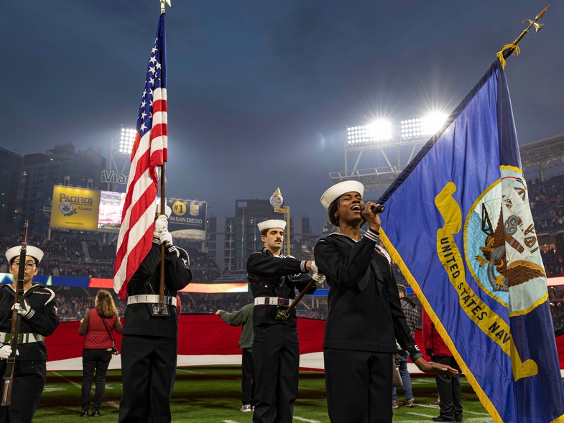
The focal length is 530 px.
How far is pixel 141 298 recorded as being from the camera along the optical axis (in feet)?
17.9

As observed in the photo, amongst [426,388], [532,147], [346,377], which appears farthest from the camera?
[532,147]

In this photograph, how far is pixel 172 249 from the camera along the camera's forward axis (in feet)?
18.9

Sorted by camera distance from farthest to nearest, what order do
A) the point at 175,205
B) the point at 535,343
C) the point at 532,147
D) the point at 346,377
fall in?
the point at 175,205 > the point at 532,147 > the point at 535,343 > the point at 346,377

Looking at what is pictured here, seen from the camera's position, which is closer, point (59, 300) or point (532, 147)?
point (532, 147)

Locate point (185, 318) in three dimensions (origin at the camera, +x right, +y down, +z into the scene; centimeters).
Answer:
(-349, 387, 1919)

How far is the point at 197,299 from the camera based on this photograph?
2379 inches

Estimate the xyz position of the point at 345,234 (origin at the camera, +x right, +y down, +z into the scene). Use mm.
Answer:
(484, 174, 4059)

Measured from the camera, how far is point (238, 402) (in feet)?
35.9

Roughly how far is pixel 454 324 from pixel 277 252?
251cm

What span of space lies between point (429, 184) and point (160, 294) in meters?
3.16

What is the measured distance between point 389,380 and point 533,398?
6.70 feet

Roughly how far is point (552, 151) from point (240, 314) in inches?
1591

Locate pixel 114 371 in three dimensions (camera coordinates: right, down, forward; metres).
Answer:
(-5.56, 5.31, 17.54)

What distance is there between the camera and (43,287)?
19.6 feet

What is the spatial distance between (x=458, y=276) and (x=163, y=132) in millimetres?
3705

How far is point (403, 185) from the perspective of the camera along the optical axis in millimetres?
6039

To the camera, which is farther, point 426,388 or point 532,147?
point 532,147

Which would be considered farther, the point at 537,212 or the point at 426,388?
the point at 537,212

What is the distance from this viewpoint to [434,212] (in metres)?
5.83

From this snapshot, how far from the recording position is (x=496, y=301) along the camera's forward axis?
5.27 meters

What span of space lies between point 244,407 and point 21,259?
18.5 ft

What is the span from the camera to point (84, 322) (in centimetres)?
967
